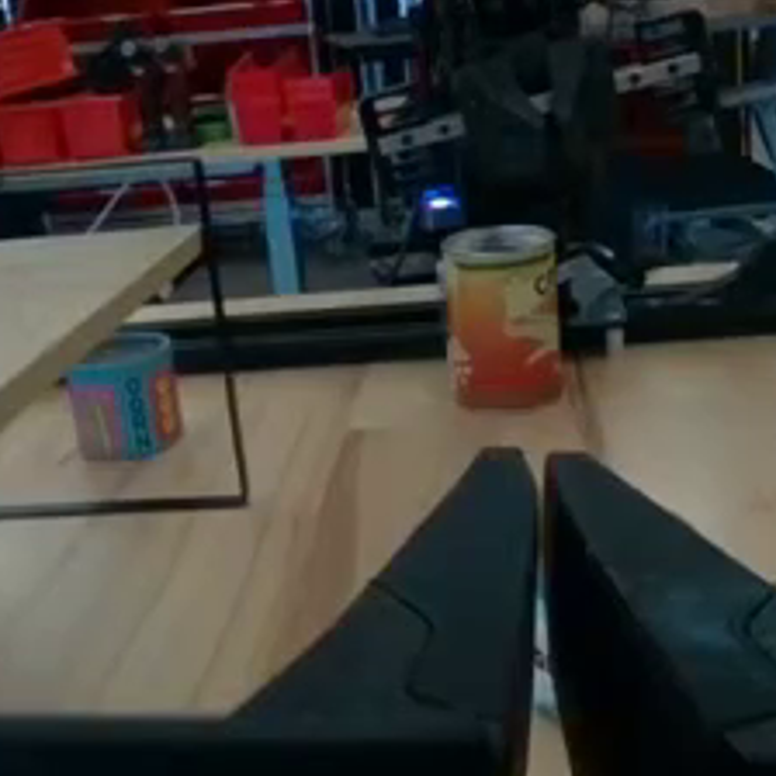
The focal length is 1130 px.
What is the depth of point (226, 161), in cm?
232.8
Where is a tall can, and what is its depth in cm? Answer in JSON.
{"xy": [497, 258], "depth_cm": 64.3}
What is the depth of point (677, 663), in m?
0.067
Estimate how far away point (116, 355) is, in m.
0.664
